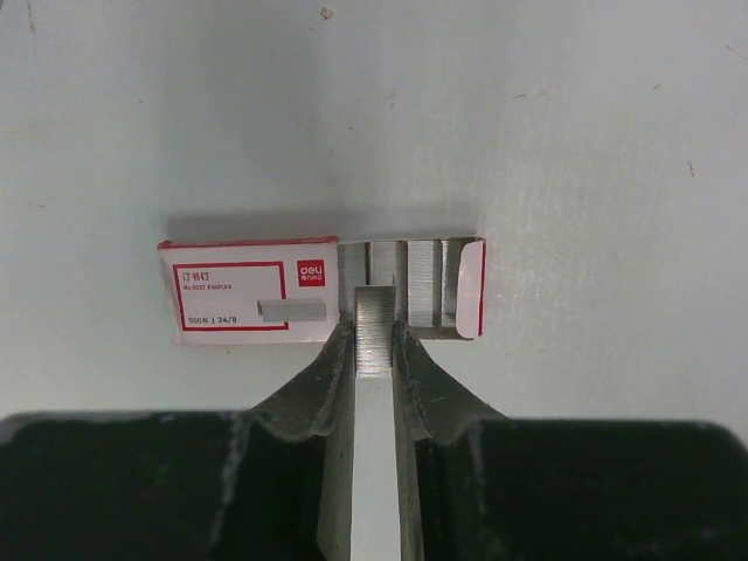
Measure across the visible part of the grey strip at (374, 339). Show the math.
Physical size ≈ 3.4 cm
Endpoints: (374, 285), (374, 376)
Apparent size = 376 - 285 = 91 px
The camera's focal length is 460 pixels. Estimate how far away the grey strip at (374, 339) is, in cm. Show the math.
Depth = focal length · physical size / apparent size = 460 · 3.4 / 91 = 17.2 cm
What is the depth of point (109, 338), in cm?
18.7
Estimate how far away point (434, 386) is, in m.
0.093
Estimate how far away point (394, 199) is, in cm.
17.0
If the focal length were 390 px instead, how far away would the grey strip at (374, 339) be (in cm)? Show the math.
Depth = focal length · physical size / apparent size = 390 · 3.4 / 91 = 14.6 cm
